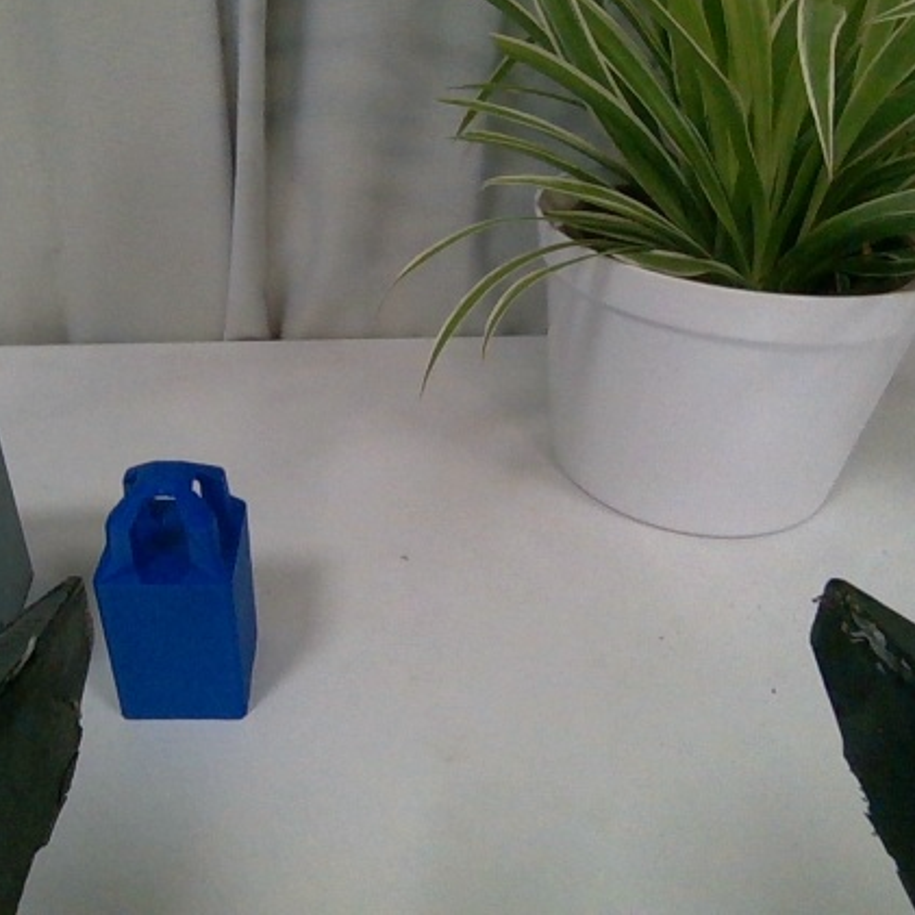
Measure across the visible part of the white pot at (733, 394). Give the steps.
Actual span ≈ 14.7 cm
Edge pixels: (548, 392), (876, 406)
Span in pixels = √((876 - 548)² + (406 - 392)²) = 328 px
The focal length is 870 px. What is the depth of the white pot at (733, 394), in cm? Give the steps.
Distance = focal length × actual span / span in pixels = 870 × 14.7 / 328 = 39.0 cm
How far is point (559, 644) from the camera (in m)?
0.354
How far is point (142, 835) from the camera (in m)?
0.280
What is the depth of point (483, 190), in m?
0.541
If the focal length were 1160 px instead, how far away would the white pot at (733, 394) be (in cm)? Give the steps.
Distance = focal length × actual span / span in pixels = 1160 × 14.7 / 328 = 52.0 cm
